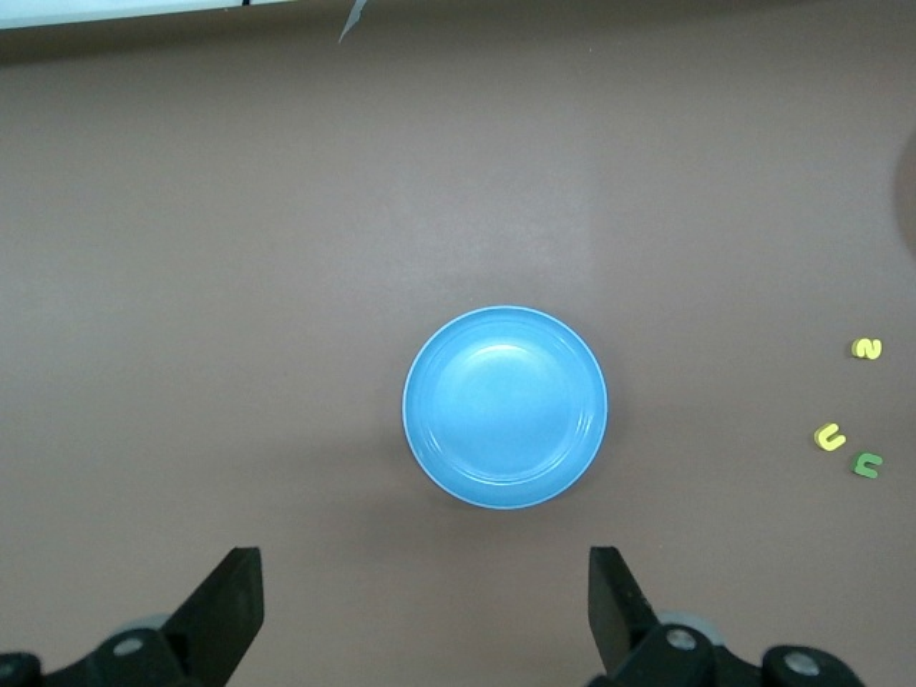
The forward offset of the blue plate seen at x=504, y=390 from the gripper's fingertips along the gripper's pointing direction is 38.7 centimetres.
